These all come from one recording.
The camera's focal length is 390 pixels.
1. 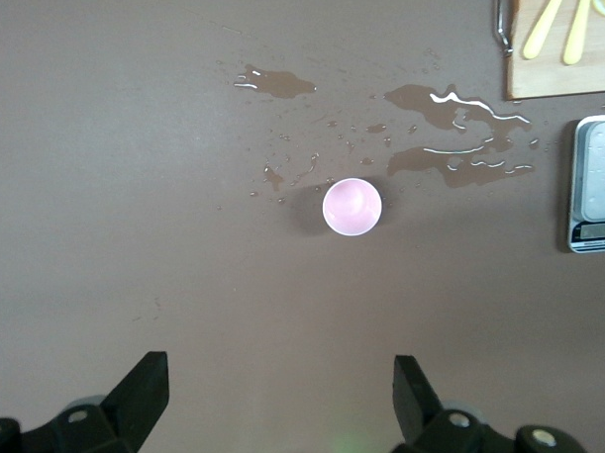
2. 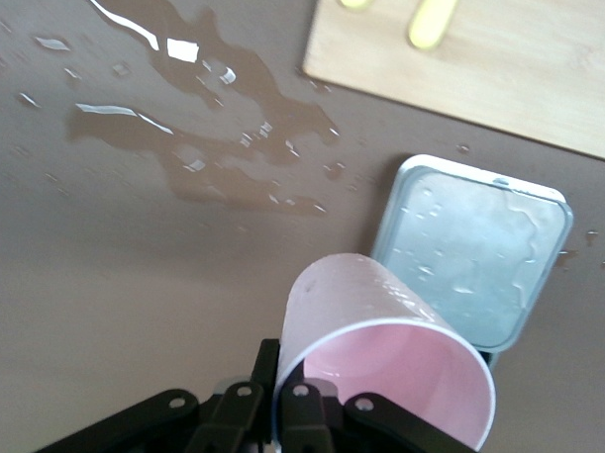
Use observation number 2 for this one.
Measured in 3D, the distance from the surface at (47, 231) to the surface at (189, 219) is 0.128m.
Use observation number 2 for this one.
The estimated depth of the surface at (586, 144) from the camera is 0.309m.
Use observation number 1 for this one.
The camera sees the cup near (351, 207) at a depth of 0.580m.
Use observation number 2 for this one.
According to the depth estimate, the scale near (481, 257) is 0.309m from the camera.
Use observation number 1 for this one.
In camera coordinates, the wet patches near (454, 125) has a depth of 0.563m.
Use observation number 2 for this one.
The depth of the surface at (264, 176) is 0.328m.
